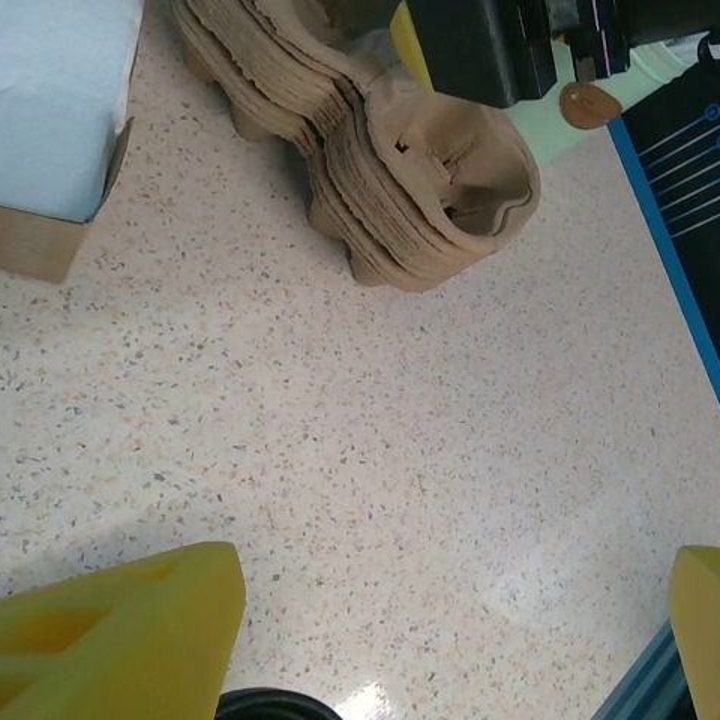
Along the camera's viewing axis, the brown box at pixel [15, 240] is 22.3 cm out.
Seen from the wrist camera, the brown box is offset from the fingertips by 17.1 cm left.
